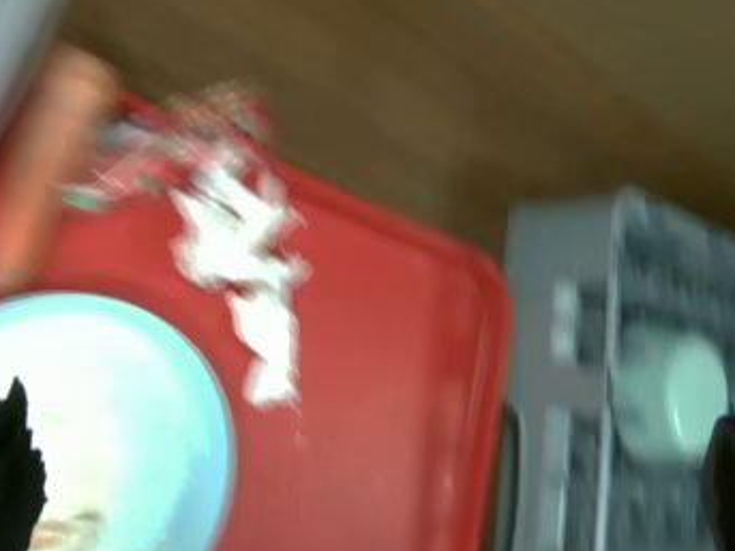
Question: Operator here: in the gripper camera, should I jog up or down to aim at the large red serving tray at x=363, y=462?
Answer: Down

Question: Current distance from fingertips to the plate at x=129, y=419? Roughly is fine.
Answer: 32 centimeters

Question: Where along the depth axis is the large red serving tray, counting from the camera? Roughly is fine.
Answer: 47 centimeters

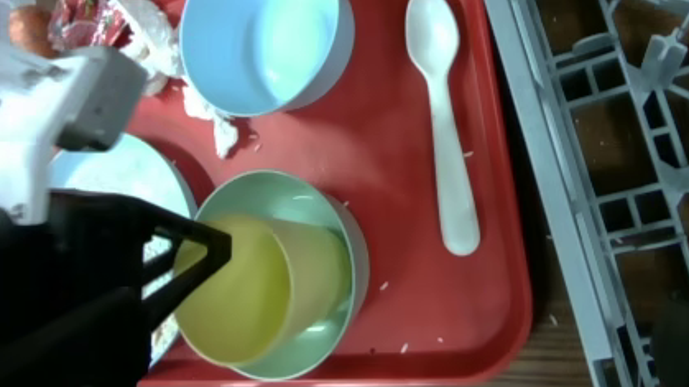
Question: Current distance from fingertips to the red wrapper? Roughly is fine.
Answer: 43 centimeters

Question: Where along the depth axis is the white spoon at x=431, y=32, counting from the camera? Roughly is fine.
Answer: 33 centimeters

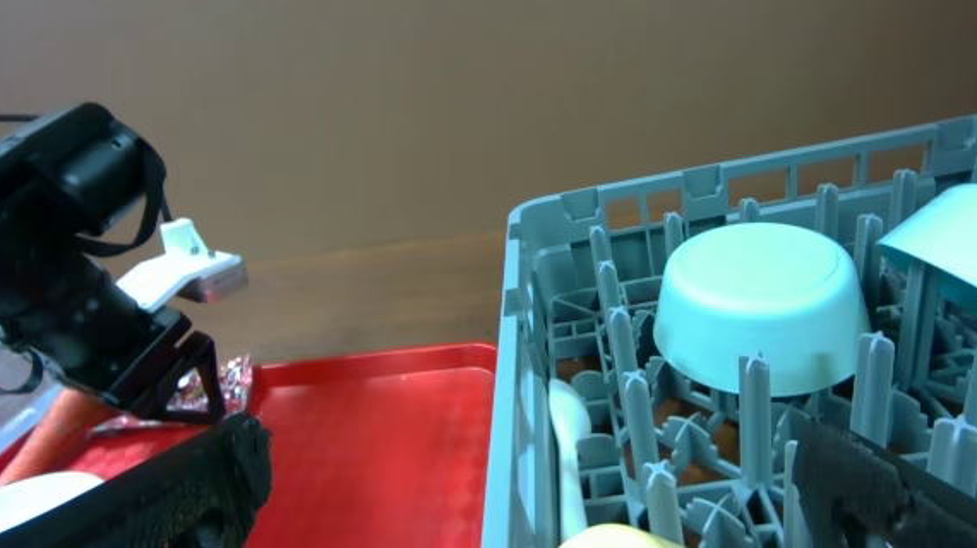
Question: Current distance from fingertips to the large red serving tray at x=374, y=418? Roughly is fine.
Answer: 33 centimeters

